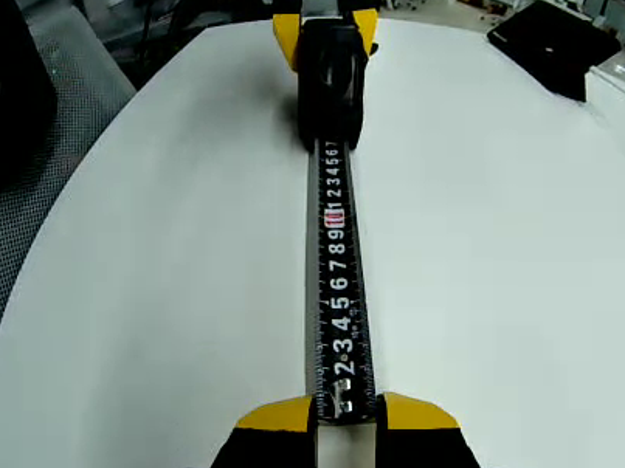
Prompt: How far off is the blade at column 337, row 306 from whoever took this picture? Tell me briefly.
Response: 143 millimetres from the camera.

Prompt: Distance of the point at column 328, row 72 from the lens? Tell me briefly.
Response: The depth is 194 millimetres.

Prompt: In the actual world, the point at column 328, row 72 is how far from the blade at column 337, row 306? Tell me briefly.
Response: 146 millimetres or so.

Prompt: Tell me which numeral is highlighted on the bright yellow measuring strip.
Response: The strip is black, not yellow; the 10 is highlighted.

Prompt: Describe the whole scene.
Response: A black measuring tape with white markings is stretched out across a white tabletop, leading away from yellow and black gripper parts at the bottom edge towards a dark object with yellow parts at the far end. A mesh chair back is visible on the left, and a black object sits near the table's edge at the upper right.

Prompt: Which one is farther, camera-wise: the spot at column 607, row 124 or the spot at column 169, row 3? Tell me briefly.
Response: The spot at column 169, row 3, it's more distant.

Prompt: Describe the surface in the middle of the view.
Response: It is a smooth white tabletop with a curved edge on the left.

